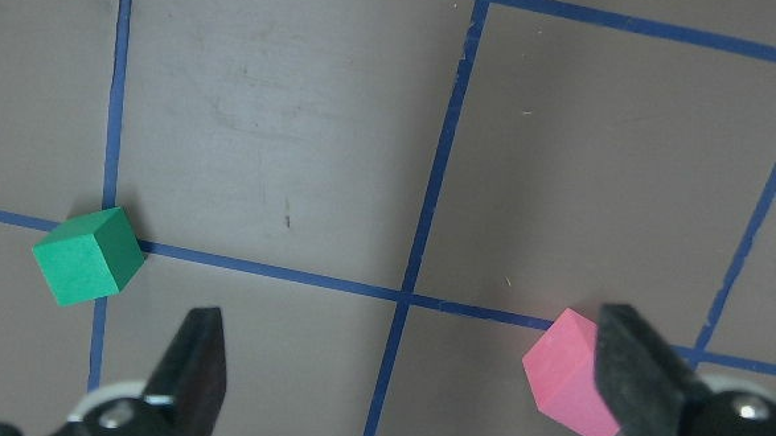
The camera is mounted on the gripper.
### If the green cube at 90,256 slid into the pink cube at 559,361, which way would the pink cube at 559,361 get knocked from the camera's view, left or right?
Right

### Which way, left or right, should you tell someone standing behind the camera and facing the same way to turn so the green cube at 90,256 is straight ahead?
Left

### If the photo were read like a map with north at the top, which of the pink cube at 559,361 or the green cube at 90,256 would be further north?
The green cube

